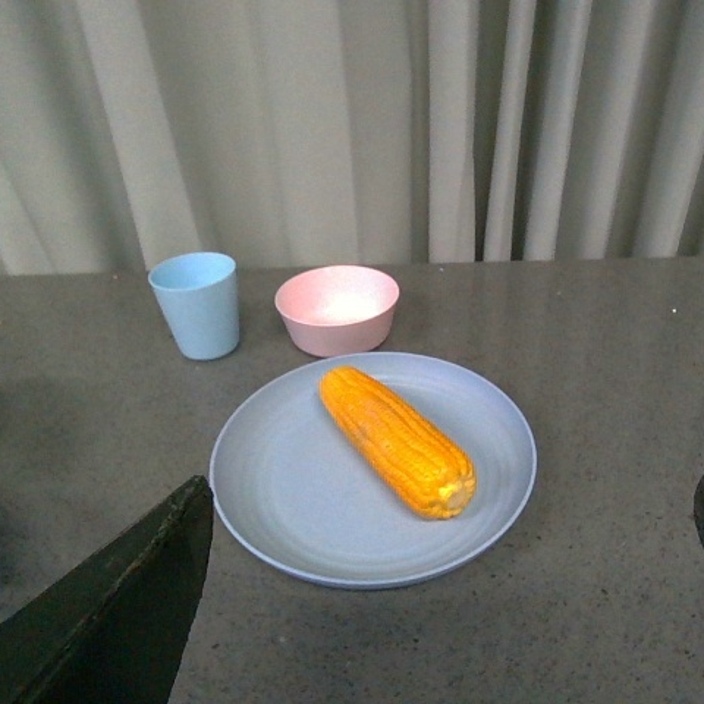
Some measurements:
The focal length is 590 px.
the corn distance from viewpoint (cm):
39
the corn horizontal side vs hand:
left
